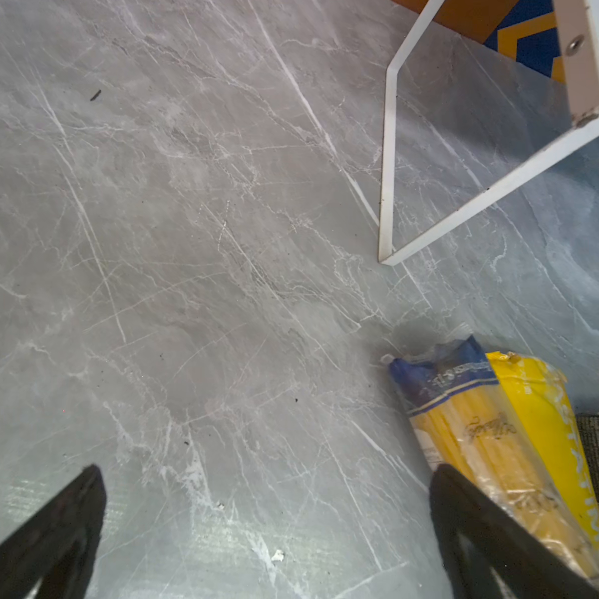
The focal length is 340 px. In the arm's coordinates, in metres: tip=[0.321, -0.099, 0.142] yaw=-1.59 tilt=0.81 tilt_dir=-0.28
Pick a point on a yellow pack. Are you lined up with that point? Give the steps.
Yellow pack: at (532, 381)
Where the gripper would land if lowered straight down: (213, 443)
Gap right in the image ≈ 0.231 m
Gap up in the image ≈ 0.035 m
Image right, in the arm's axes = (cos(yaw), sin(yaw)) = (cos(-1.59), sin(-1.59)) = (-0.019, -1.000)
Image up, in the arm's axes = (-sin(yaw), cos(yaw)) = (1.000, -0.019)
Move = gap right × image right + gap up × image up = 0.231 × (-0.019, -1.000) + 0.035 × (1.000, -0.019) = (0.031, -0.232) m
Goal = tip + move = (0.321, -0.099) + (0.031, -0.232) = (0.352, -0.331) m
Distance to move = √(0.031² + (-0.232)²) = 0.234 m
Lined up (within 0.02 m)? 0.234 ≥ 0.02, so no
